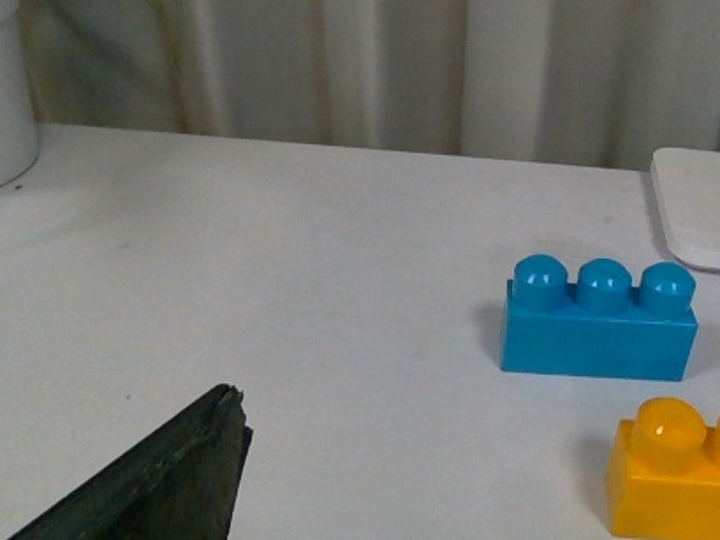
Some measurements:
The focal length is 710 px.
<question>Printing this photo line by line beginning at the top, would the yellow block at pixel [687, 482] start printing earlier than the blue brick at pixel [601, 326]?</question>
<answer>no</answer>
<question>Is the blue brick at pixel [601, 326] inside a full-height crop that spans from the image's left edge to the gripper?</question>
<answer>no</answer>
